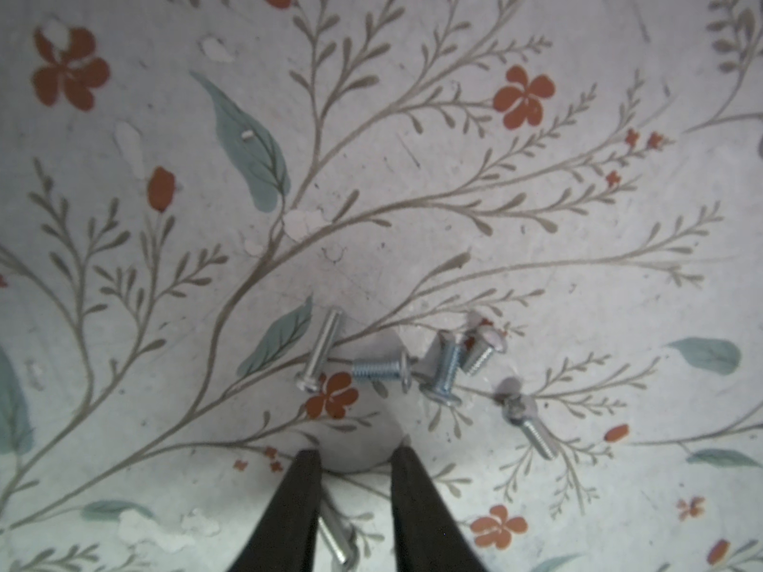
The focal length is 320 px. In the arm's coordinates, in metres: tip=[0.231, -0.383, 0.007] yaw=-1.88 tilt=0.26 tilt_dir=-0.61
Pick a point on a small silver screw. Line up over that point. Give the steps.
Small silver screw: at (309, 376)
Spot straight below the gripper: (364, 464)
Error right in the image: about -0.015 m
Error up in the image: about 0.029 m
Image right, in the arm's axes = (cos(yaw), sin(yaw)) = (cos(-1.88), sin(-1.88)) = (-0.304, -0.953)
Image up, in the arm's axes = (-sin(yaw), cos(yaw)) = (0.953, -0.304)
Move = error right * image right + error up * image up = -0.015 * (-0.304, -0.953) + 0.029 * (0.953, -0.304) = (0.032, 0.005) m
Goal = tip + move = (0.231, -0.383) + (0.032, 0.005) = (0.263, -0.378) m
Distance to move = sqrt(0.032^2 + 0.005^2) = 0.032 m
Lined up before moving (within 0.02 m)? 0.032 >= 0.02, so no
